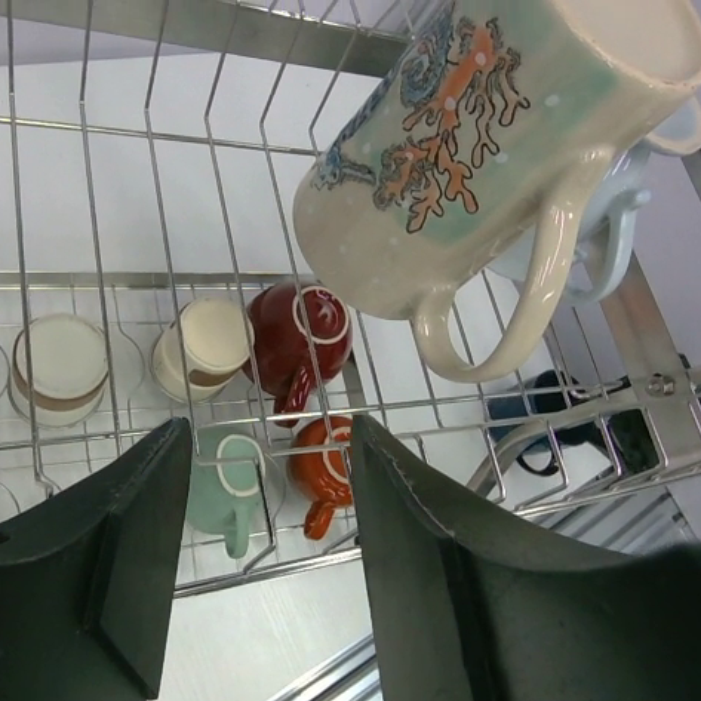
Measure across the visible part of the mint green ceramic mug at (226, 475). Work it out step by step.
Physical span ~ 8.7 cm
Edges: (219, 533), (233, 429)
Span in the image = sqrt((233 - 219)**2 + (533 - 429)**2) = 105 px
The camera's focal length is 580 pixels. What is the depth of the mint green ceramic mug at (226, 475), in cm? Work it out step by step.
Distance = focal length * physical span / span in the image = 580 * 8.7 / 105 = 48.1 cm
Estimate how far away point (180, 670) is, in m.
0.497
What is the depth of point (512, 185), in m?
0.191
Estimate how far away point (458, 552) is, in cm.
6.6
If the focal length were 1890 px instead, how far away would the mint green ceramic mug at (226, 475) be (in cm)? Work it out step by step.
Distance = focal length * physical span / span in the image = 1890 * 8.7 / 105 = 156.6 cm
